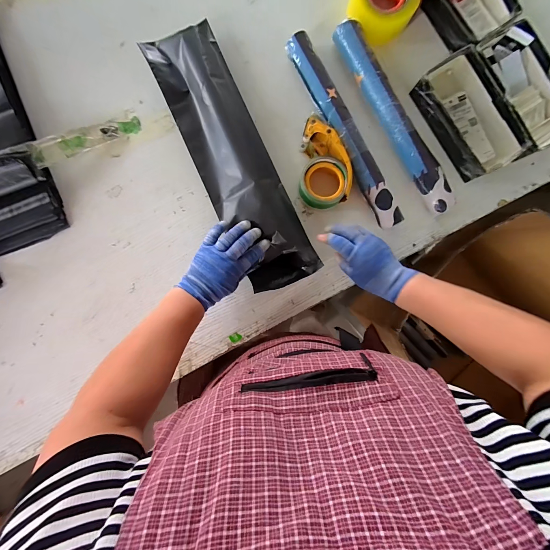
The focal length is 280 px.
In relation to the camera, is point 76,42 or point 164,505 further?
point 76,42

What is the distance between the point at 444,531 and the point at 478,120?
0.637m

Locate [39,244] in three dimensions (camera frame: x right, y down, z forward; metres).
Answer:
(-0.434, -0.056, 0.508)

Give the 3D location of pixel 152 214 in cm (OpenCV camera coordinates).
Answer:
(-23.1, -11.4, 52.0)

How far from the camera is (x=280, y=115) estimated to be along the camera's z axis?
1.705 feet

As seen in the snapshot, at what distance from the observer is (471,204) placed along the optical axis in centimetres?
53.9

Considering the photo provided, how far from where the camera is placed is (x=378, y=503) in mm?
179

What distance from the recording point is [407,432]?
217 millimetres

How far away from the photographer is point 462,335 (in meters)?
0.373

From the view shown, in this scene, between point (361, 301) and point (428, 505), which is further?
point (361, 301)

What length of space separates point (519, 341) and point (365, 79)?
18.68 inches

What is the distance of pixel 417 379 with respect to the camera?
0.868 feet

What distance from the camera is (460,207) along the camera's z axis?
1.756 ft

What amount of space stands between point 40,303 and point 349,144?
2.106 feet

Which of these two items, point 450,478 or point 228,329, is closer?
point 450,478

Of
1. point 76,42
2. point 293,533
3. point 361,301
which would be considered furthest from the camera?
point 361,301

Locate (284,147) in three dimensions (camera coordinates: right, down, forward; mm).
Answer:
(18, -239, 519)

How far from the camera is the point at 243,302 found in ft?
1.753

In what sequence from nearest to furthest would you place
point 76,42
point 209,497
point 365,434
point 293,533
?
point 293,533, point 209,497, point 365,434, point 76,42

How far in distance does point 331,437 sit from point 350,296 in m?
1.016

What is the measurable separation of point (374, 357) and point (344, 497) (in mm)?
142

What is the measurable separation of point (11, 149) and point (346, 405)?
0.643 metres

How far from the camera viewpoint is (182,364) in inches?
20.69
